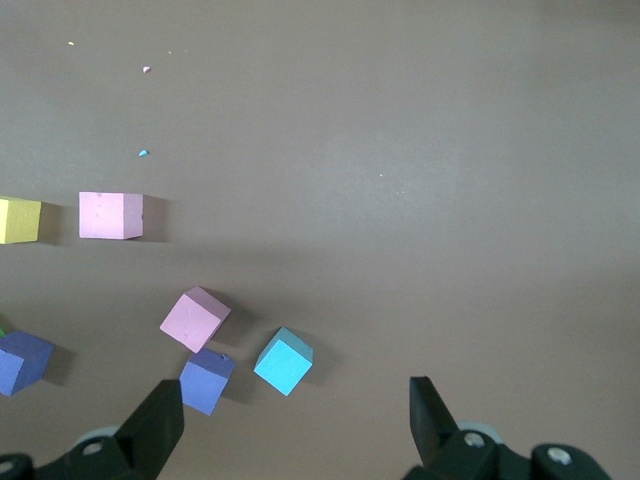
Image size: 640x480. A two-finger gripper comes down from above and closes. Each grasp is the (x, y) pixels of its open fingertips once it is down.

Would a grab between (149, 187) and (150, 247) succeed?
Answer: No

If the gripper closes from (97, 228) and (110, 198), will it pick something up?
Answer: No

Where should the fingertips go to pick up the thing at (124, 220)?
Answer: [[96, 240], [133, 190]]

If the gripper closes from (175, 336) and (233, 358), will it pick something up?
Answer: No

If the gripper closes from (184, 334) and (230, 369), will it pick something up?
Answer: No

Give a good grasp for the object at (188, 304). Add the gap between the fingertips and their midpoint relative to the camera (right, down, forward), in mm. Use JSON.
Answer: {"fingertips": [[173, 300], [221, 334]], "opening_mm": 83, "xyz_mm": [-179, 109, 552]}

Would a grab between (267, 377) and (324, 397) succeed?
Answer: No

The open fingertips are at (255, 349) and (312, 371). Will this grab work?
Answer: Yes

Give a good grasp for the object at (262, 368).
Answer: [[262, 342], [306, 374]]

